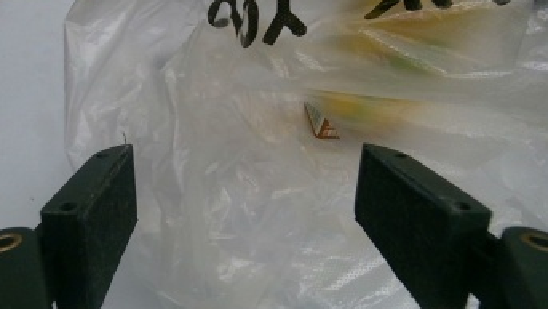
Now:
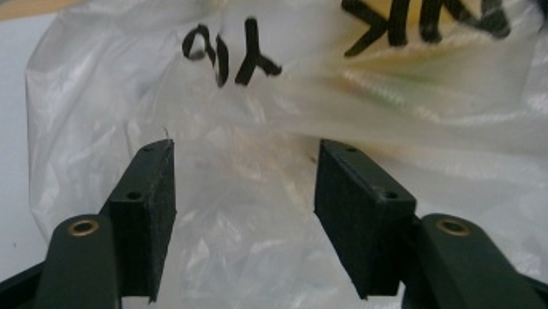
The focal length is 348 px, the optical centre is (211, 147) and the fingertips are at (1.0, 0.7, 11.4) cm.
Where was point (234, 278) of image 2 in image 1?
[255, 222]
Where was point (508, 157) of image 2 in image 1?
[502, 116]
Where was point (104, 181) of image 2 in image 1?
[130, 134]
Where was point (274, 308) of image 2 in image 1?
[288, 252]
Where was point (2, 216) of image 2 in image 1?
[17, 173]
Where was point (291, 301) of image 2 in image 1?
[303, 247]
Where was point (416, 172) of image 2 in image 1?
[419, 131]
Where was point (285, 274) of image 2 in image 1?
[299, 223]
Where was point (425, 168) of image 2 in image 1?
[428, 127]
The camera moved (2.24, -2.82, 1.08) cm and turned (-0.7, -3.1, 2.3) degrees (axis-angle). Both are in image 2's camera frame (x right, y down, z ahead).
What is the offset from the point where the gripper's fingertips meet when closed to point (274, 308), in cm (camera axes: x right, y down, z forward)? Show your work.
Same point in image 1: (288, 252)
Lens distortion: small
With the camera's turn undone = (288, 252) rotated by (0.7, 3.1, -2.3) degrees = (312, 245)
Shift in y = 245 − 308 = -63 px
Pixels from centre = 245 − 147 = 98 px
Depth = (focal length × move down − pixels from centre × move ahead) ÷ shift = (348 × (-2.82) − 98 × 1.08) ÷ (-63) = (-981.36 − 105.84) ÷ (-63) = -1087.2 ÷ (-63) = 17.3 cm
Right of the camera = (x − centre x) × depth ÷ focal length = (274 − 211) × 17.3 ÷ 348 = 3.1 cm
Down from the camera = (y − centre y) × depth ÷ focal length = (308 − 147) × 17.3 ÷ 348 = 8.0 cm
Offset = (right, down, depth) − fingertips = (3.1, 8.0, 17.3) − (1.0, 0.7, 11.4) = (2.1, 7.3, 5.9) cm
Between the fingers? no
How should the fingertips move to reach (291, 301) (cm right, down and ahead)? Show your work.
Same point in image 1: (303, 247)
Lens distortion: small
With the camera's turn undone = (303, 247) rotated by (0.7, 3.1, -2.3) degrees = (327, 240)
Shift in y = 240 − 301 = -61 px
Pixels from centre = 240 − 147 = 93 px
Depth = (focal length × move down − pixels from centre × move ahead) ÷ shift = (348 × (-2.82) − 93 × 1.08) ÷ (-61) = (-981.36 − 100.44) ÷ (-61) = -1081.8 ÷ (-61) = 17.7 cm
Right of the camera = (x − centre x) × depth ÷ focal length = (291 − 211) × 17.7 ÷ 348 = 4.1 cm
Down from the camera = (y − centre y) × depth ÷ focal length = (301 − 147) × 17.7 ÷ 348 = 7.8 cm
Offset = (right, down, depth) − fingertips = (4.1, 7.8, 17.7) − (1.0, 0.7, 11.4) = (3.1, 7.1, 6.3) cm
Between the fingers? no
